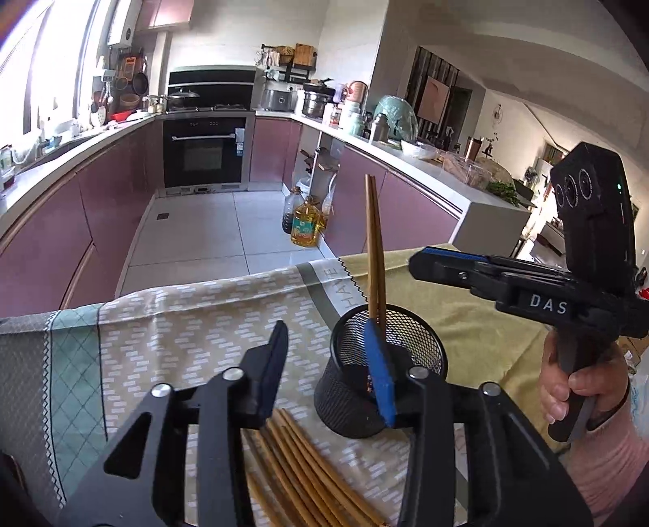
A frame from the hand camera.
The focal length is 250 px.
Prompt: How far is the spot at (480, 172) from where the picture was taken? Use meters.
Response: 0.776

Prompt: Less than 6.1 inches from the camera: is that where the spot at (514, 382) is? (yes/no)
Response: no

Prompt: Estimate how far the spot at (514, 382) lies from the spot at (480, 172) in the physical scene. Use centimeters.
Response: 80.4

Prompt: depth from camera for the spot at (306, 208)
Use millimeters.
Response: 1626

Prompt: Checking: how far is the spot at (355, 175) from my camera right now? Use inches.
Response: 47.4

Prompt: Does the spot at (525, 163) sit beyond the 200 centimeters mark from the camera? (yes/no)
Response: yes

